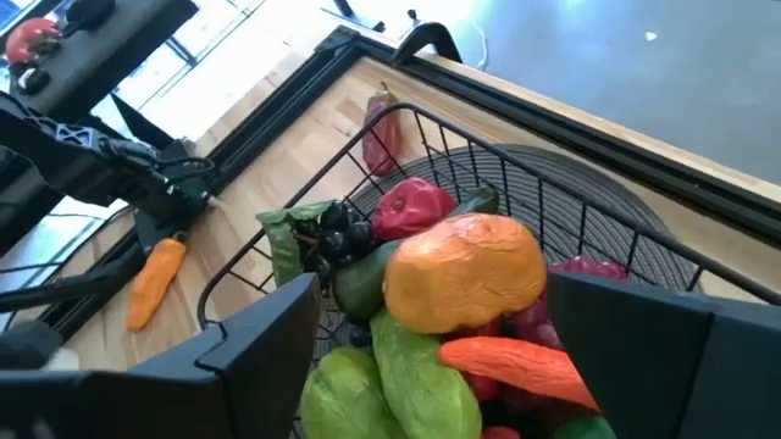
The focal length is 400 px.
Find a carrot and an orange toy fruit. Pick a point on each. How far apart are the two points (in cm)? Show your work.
Carrot: at (535, 367), depth ≈ 19.2 cm
Orange toy fruit: at (465, 270), depth ≈ 20.0 cm
Gap across the image ≈ 5.7 cm
Depth gap = 20.0 − 19.2 = 0.8 cm
Distance = √(gap across the image² + depth gap²) = √(5.7² + 0.8²) = 5.8 cm
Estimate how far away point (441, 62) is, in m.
0.496
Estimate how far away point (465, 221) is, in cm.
21.6
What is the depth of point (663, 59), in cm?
134.9
